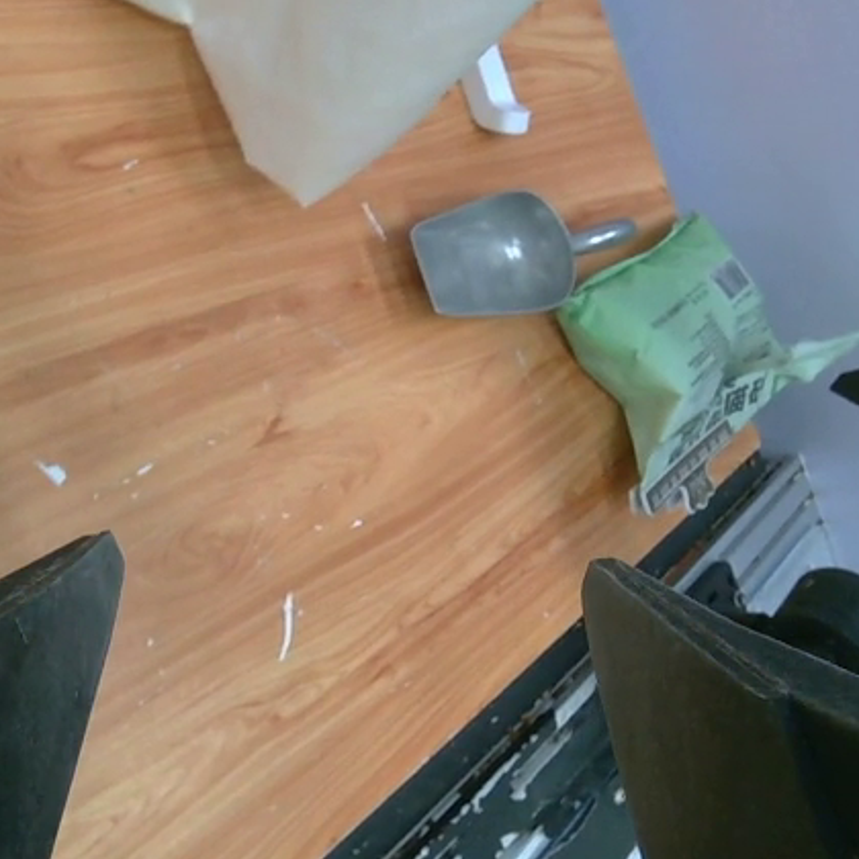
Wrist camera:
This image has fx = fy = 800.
Input: How far past the fingertips, in the pointing direction, is the grey metal scoop?
Output: roughly 347 millimeters
Input: How much more forward travel do the fingers need to be level with the white cloth bag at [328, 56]?
Output: roughly 267 millimeters
Input: teleop check: sideways distance from claw to the white cloth bag?
Output: left: 15 millimeters
Input: Is the grey metal scoop leftwards compared to the claw? (Y/N)
Output: N
